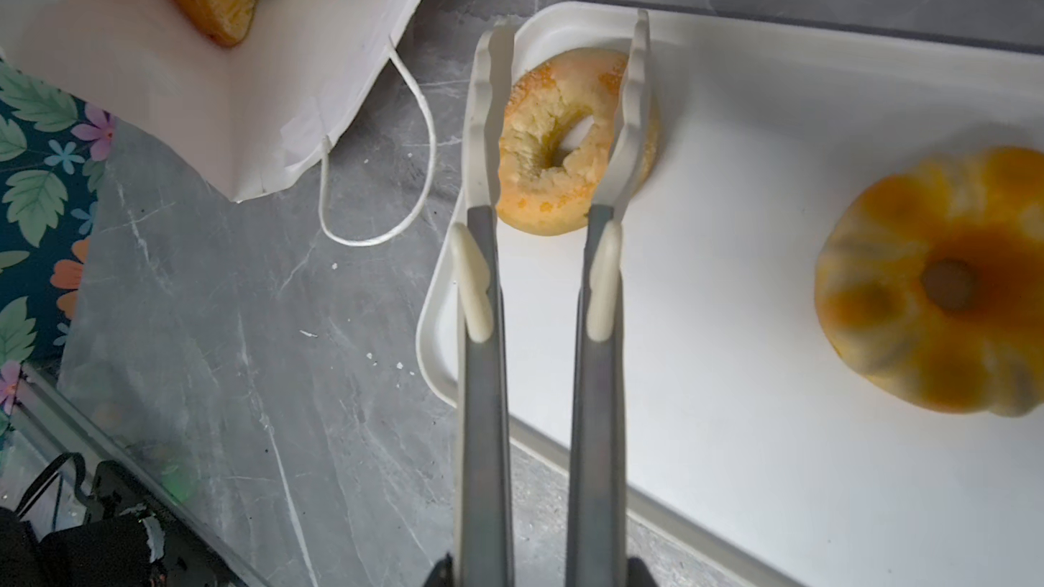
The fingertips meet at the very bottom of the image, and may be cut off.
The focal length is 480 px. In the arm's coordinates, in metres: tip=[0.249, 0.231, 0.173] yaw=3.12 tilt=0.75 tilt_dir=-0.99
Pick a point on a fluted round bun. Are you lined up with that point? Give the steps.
Fluted round bun: pixel (988, 279)
Going straight down, the gripper lands at: (532, 583)
Offset right in the image ≈ 0.113 m
Offset up in the image ≈ 0.070 m
Image right, in the arm's axes = (cos(yaw), sin(yaw)) = (cos(3.12), sin(3.12)) = (-1.000, 0.022)
Image up, in the arm's axes = (-sin(yaw), cos(yaw)) = (-0.022, -1.000)
Move = offset right · image right + offset up · image up = 0.113 · (-1.000, 0.022) + 0.070 · (-0.022, -1.000) = (-0.115, -0.068) m
New position = tip + move = (0.249, 0.231) + (-0.115, -0.068) = (0.134, 0.163) m
Length of the move = √((-0.115)² + (-0.068)²) = 0.134 m
Lined up (within 0.02 m)? 0.134 ≥ 0.02, so no
